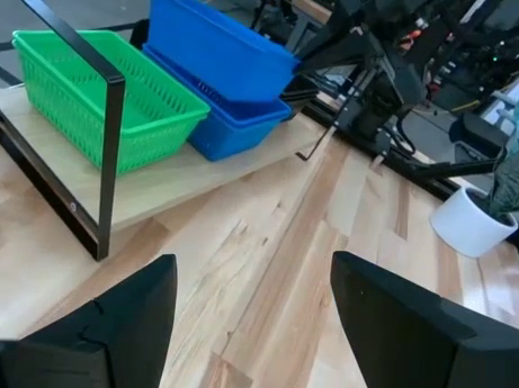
### Is the target, the green basket at x=62, y=102, left or right of where the fingers are?
left

### How much do I need to move up or down, in my own frame, to center the gripper on the green basket at x=62, y=102, in millimeters?
32 up

### For the blue basket at x=244, y=65, give the up-or-down offset from the gripper's boresight in the wrist image. Answer in millimeters.
63 up

